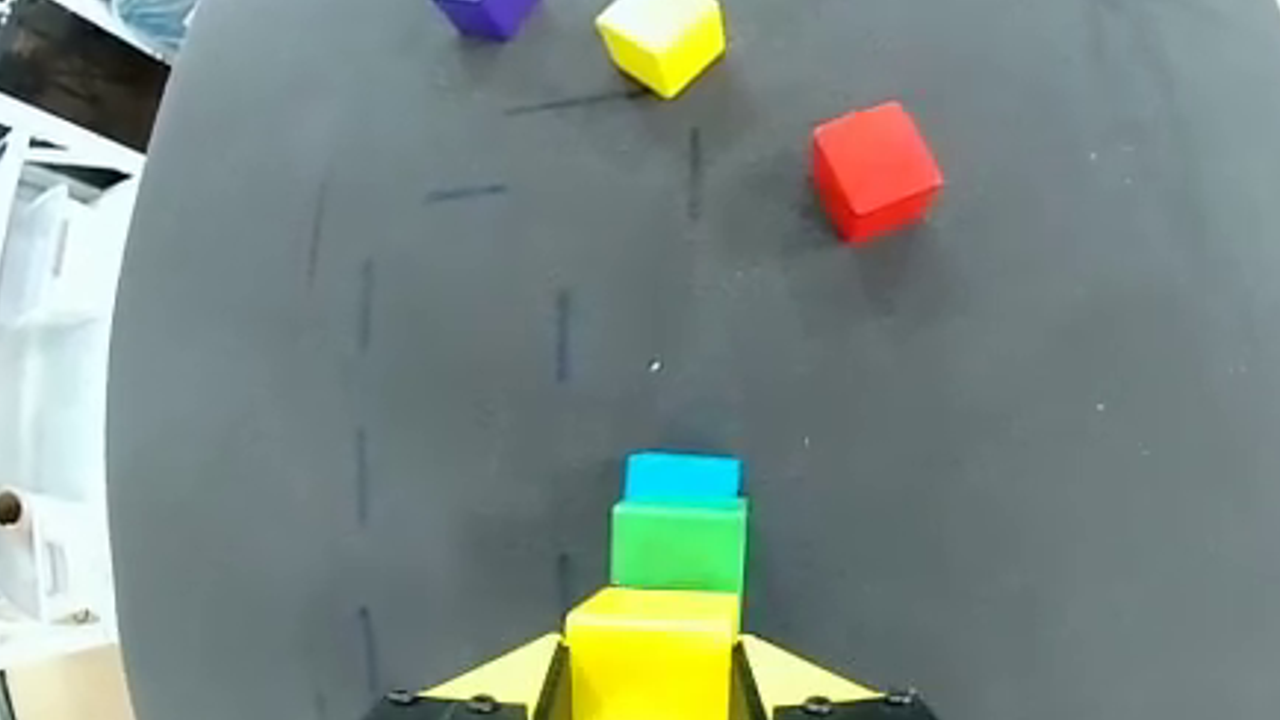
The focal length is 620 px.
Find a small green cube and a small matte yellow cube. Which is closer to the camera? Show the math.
Small green cube: at (668, 544), depth ≈ 13.8 cm
Small matte yellow cube: at (662, 28), depth ≈ 17.6 cm
Comparison: 13.8 < 17.6
Answer: small green cube
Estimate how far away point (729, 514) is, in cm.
13.8
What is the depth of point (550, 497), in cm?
20.6
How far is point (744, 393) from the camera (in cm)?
19.6
